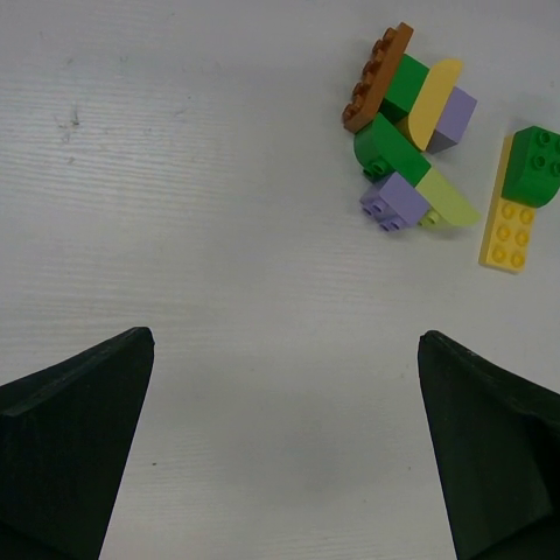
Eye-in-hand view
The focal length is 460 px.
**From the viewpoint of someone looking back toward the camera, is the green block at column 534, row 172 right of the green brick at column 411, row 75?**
No

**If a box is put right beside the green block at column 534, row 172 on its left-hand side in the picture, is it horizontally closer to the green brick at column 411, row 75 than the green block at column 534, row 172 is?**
Yes

